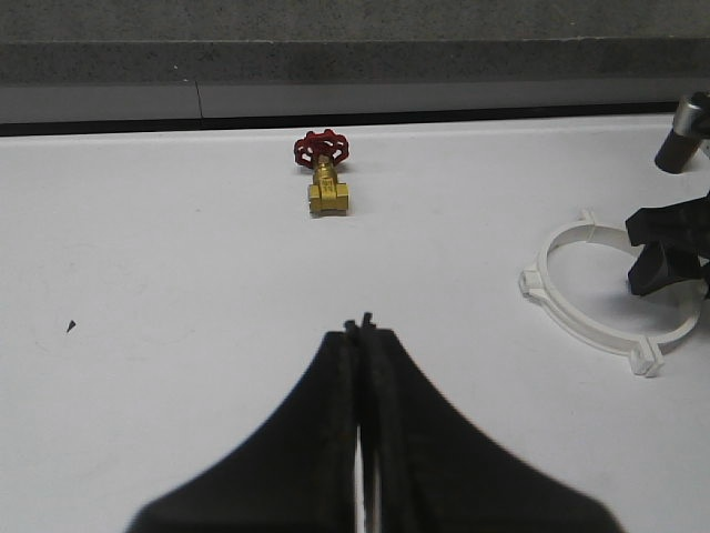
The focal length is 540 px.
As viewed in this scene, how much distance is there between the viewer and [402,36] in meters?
0.523

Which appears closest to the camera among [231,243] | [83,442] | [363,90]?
[83,442]

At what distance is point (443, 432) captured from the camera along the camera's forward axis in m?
0.080

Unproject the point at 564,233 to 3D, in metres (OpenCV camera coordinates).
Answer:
(0.178, -0.007, 0.468)

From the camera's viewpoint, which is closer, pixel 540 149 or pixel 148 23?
pixel 148 23

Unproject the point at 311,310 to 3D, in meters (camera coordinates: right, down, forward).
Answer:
(-0.034, 0.052, 0.413)

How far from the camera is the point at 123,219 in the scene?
0.465 meters

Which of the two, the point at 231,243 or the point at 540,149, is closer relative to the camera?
the point at 231,243

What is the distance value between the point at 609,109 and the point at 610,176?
0.387 ft

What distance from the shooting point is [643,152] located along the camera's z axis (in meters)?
0.572

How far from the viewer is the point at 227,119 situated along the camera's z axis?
0.562 meters

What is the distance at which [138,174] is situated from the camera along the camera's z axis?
1.653ft

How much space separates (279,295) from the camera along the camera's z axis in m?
0.421

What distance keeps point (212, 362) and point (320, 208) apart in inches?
6.58

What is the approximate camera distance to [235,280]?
1.404ft

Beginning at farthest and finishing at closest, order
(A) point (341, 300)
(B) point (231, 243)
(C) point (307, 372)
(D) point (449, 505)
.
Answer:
(B) point (231, 243) → (A) point (341, 300) → (C) point (307, 372) → (D) point (449, 505)

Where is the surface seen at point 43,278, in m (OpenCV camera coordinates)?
(-0.238, 0.028, 0.418)

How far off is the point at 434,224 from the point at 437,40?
0.594 feet

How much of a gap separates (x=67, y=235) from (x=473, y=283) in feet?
1.094

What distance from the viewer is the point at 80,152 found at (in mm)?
521

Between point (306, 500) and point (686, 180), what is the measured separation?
0.592 meters

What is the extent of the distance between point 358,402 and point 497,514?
0.163 ft

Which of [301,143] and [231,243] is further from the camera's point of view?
[301,143]
